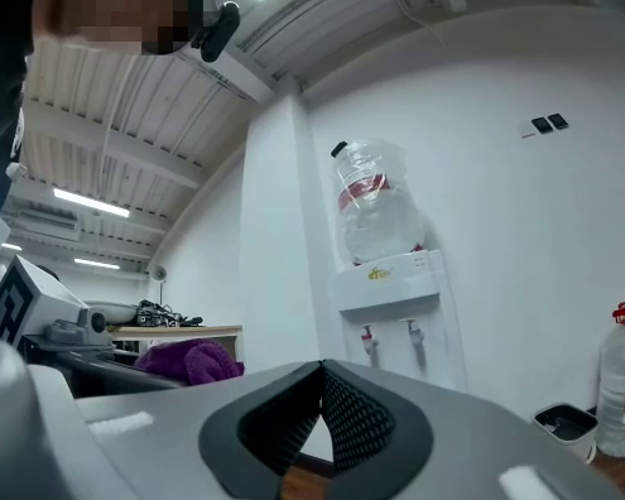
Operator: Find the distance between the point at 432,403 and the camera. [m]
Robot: Roughly 0.050m from the viewpoint.
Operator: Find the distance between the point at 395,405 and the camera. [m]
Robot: Roughly 0.052m from the viewpoint.
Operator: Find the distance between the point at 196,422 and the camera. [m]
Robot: Roughly 0.043m from the viewpoint.
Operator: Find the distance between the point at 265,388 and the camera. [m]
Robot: Roughly 0.068m from the viewpoint.
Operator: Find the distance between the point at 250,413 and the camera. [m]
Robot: Roughly 0.052m from the viewpoint.
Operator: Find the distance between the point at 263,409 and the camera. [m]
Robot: Roughly 0.056m from the viewpoint.
